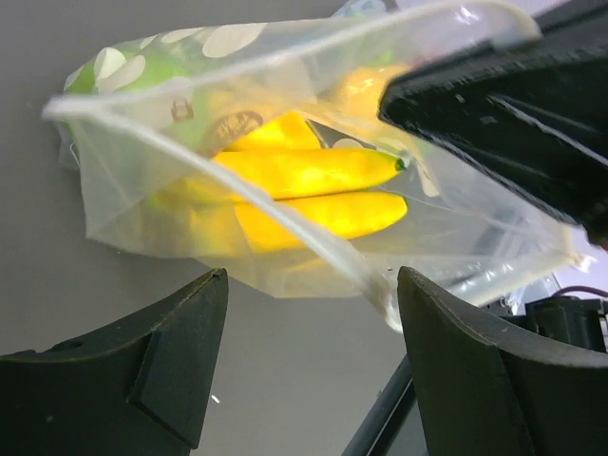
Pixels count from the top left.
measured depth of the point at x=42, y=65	24.5 cm
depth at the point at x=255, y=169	25.2 cm
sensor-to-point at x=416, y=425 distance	37.8 cm
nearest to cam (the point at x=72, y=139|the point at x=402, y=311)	the point at x=402, y=311
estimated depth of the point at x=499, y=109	11.8 cm
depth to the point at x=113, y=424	6.8 cm
